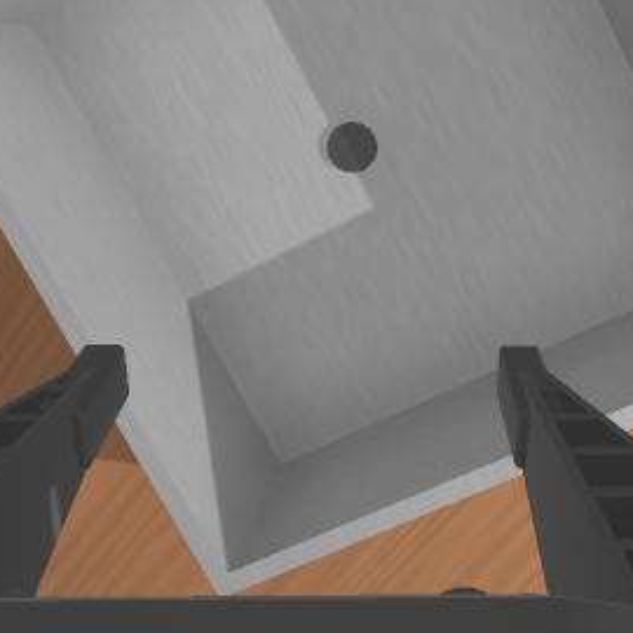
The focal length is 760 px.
I want to know how far the point at (533, 566) is from the camera. (Unit: m)
0.326 metres
I want to know how far the coin @ (352, 146) is from the camera. (Unit: m)
0.279 metres
I want to know how far the bin @ (404, 8) is from the camera. (Unit: m)
0.260 metres
I want to know how far the point at (177, 226) is from the camera. (Unit: m)
0.306 metres
I want to know how far the point at (388, 10) is from the camera. (Unit: m)
0.261 metres
I want to know how far the point at (87, 287) is from the camera. (Unit: m)
0.260 metres
